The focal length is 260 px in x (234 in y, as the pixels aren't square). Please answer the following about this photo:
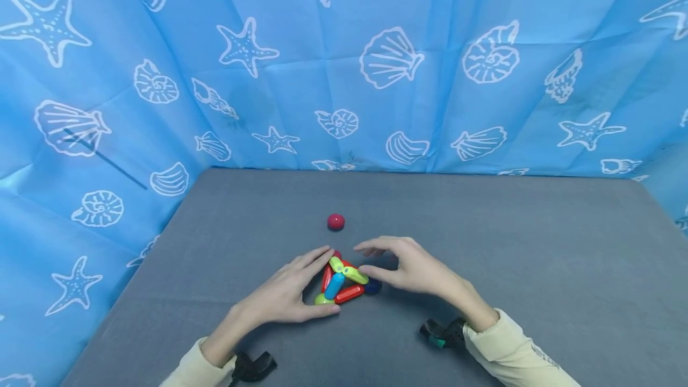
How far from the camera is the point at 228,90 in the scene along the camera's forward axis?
49.5 centimetres

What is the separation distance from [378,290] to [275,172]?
0.417 m

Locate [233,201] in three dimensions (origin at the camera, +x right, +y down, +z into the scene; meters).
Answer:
(-0.261, 0.023, 0.625)

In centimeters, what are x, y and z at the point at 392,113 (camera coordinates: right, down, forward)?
(10.1, -16.5, 48.3)

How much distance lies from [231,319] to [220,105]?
0.438 metres

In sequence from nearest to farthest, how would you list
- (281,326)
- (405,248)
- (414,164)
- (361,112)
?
(405,248) < (281,326) < (361,112) < (414,164)

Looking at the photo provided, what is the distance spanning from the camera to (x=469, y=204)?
525 millimetres

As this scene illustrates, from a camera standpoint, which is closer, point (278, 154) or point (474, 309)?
point (474, 309)

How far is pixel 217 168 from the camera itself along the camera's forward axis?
0.706 m

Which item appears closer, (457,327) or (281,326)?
(457,327)

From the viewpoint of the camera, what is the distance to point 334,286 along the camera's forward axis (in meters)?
0.392

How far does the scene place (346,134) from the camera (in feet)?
1.761

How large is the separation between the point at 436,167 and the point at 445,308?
329 mm

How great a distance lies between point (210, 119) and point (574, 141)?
2.375ft

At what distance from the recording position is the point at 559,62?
35.4 centimetres

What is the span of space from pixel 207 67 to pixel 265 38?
0.440 feet

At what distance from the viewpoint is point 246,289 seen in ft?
1.519

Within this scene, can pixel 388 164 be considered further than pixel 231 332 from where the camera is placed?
Yes

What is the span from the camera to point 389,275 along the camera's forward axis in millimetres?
362

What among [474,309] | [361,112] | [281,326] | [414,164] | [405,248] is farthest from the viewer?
[414,164]

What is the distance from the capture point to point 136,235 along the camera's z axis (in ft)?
1.766

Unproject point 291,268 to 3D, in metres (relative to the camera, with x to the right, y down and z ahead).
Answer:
(-0.077, 0.135, 0.408)

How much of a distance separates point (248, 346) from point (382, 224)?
0.325 metres
